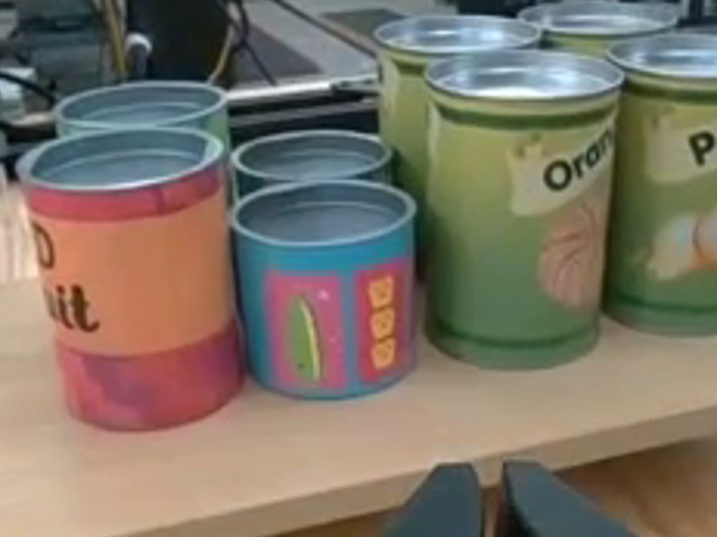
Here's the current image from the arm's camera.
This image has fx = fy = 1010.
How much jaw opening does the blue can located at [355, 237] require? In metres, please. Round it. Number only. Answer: 0.06
